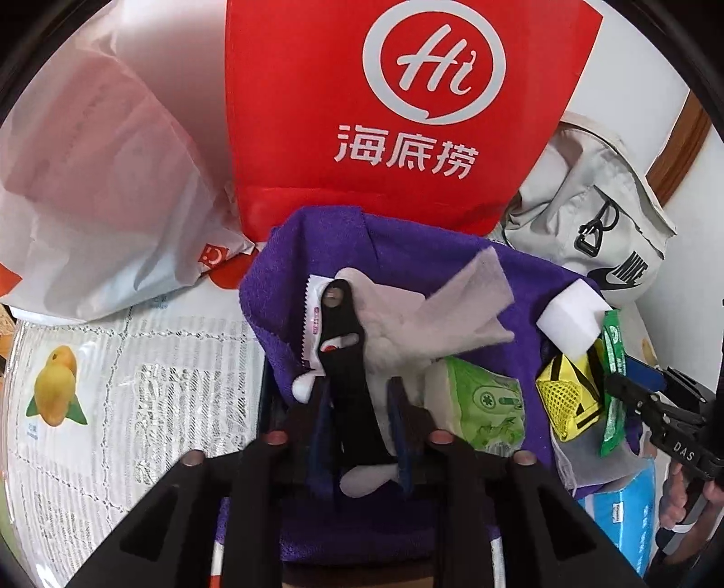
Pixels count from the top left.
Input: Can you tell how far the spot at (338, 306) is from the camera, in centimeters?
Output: 13.5 centimeters, roughly.
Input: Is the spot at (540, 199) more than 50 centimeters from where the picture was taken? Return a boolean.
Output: False
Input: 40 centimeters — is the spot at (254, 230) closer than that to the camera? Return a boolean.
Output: True
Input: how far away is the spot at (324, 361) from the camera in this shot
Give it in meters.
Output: The depth is 0.121 meters.
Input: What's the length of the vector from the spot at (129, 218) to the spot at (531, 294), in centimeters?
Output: The distance is about 31.9 centimeters.
